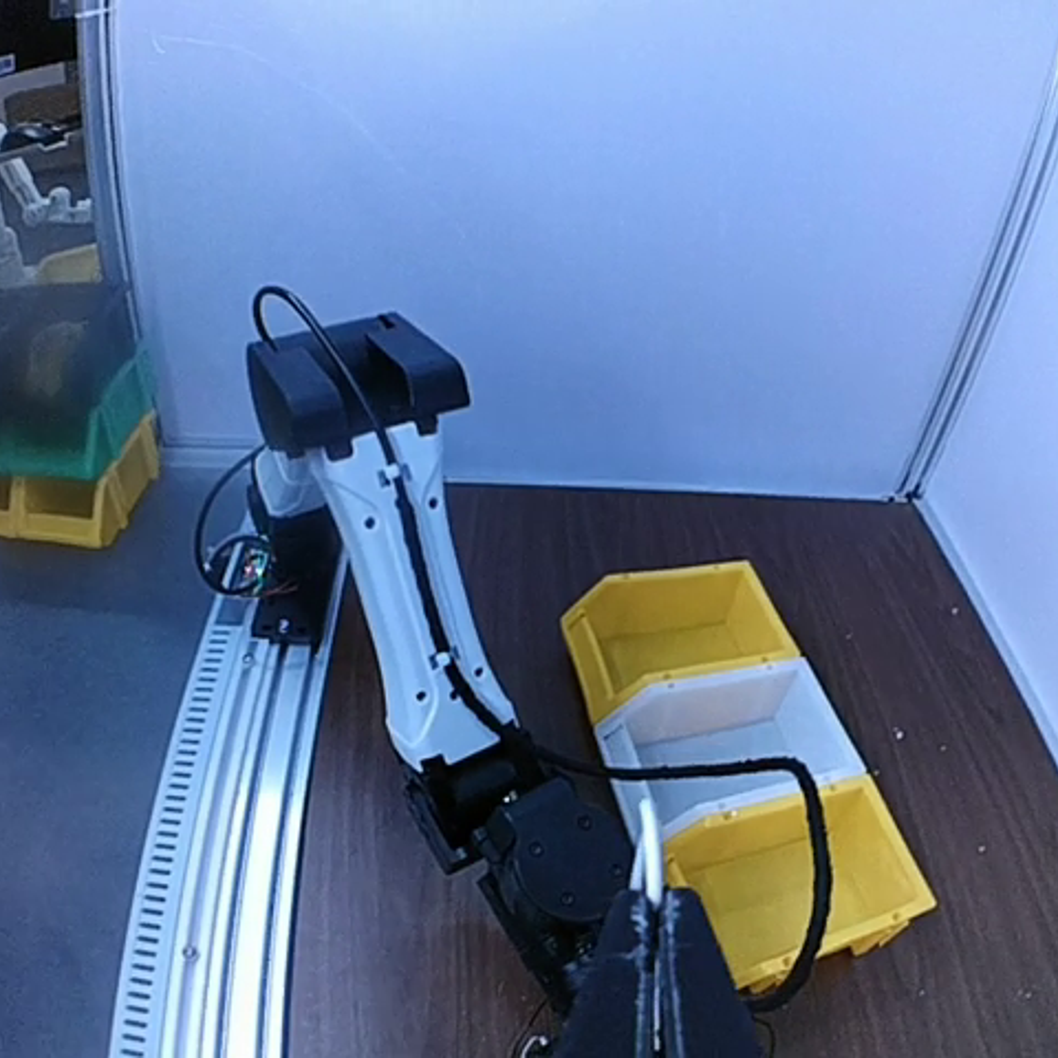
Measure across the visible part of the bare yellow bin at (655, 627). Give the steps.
True size ≈ 18.1 cm
Edges: (574, 659), (767, 595)
Size in the image = √((767 - 574)² + (659 - 595)²) = 203 px
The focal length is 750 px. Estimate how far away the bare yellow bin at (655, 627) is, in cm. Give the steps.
Distance from the camera = focal length × true size / size in the image = 750 × 18.1 / 203 = 66.9 cm
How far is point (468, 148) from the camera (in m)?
0.654
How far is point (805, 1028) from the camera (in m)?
0.446
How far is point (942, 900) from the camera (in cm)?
53.6
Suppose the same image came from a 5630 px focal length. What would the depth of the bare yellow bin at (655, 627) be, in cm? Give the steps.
Distance from the camera = focal length × true size / size in the image = 5630 × 18.1 / 203 = 502.0 cm
